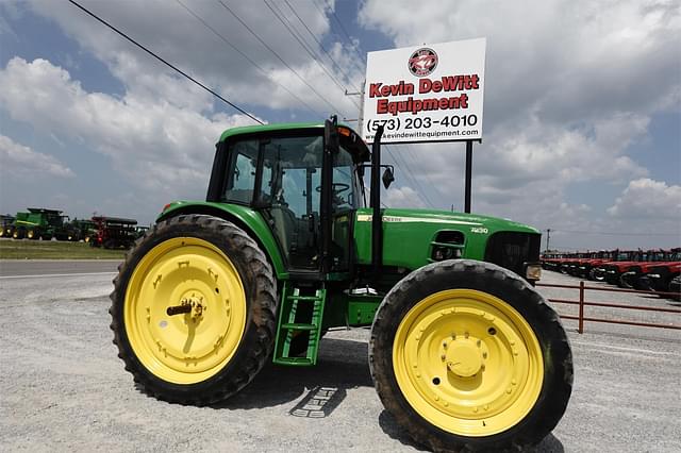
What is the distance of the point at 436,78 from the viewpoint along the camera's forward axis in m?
11.7

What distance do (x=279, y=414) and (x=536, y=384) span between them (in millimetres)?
1799

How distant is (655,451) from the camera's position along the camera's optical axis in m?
2.78

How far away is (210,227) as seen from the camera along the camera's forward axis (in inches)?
130

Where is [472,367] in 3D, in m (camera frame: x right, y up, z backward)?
(0.87, -0.93, -2.69)

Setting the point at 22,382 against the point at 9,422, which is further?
the point at 22,382

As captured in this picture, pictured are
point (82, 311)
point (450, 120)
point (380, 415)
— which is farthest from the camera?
point (450, 120)

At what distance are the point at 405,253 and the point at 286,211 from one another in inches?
44.5

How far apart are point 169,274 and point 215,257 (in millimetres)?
445

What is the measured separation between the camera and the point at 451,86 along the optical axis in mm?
11617

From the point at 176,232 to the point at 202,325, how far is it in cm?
80

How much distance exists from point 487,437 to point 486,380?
350 millimetres

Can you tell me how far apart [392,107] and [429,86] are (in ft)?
3.98

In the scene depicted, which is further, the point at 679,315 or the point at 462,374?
the point at 679,315

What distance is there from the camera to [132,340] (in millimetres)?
3363

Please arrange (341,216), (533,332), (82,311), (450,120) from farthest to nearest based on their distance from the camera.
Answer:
(450,120), (82,311), (341,216), (533,332)

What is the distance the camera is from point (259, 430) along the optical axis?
2.76m

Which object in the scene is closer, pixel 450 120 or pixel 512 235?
pixel 512 235

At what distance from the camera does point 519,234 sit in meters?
3.57

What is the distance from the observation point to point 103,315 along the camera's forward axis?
693cm

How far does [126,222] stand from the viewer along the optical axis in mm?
29922

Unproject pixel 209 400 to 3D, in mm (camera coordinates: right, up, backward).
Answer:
(-985, -1304, -3072)

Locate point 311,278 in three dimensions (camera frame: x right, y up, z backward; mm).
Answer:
(-244, -431, -3420)
